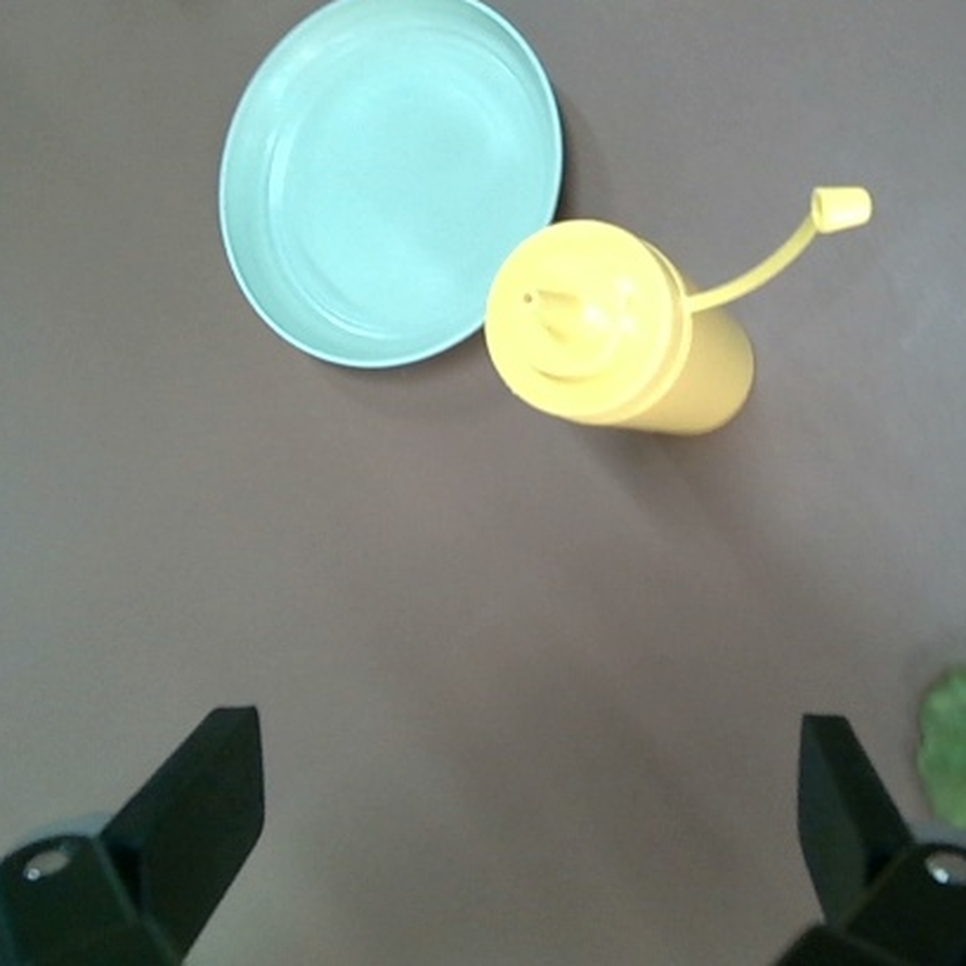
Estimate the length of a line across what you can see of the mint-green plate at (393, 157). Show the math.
Physical size ≈ 19.7 cm
Edge pixels: (279, 331), (493, 11)
Apparent size = √((493 - 279)² + (331 - 11)²) = 385 px
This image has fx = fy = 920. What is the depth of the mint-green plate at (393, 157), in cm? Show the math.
Distance = focal length · physical size / apparent size = 920 · 19.7 / 385 = 47.1 cm
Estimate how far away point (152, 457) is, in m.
0.532
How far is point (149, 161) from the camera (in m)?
0.545
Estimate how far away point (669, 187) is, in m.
0.445
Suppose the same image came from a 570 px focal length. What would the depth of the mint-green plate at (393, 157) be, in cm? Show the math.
Distance = focal length · physical size / apparent size = 570 · 19.7 / 385 = 29.2 cm
